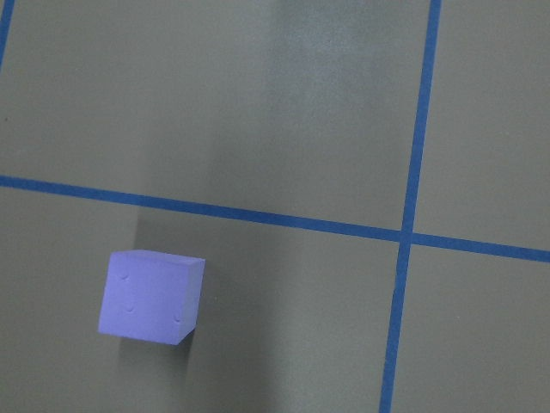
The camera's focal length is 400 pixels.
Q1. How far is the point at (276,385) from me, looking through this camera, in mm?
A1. 345 mm or so.

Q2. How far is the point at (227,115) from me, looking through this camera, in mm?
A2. 362 mm or so.

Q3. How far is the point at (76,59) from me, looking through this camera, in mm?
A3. 371 mm or so.

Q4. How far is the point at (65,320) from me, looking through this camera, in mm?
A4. 356 mm or so.

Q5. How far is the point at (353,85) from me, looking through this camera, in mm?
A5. 360 mm or so.

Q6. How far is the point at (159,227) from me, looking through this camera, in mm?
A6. 358 mm or so.

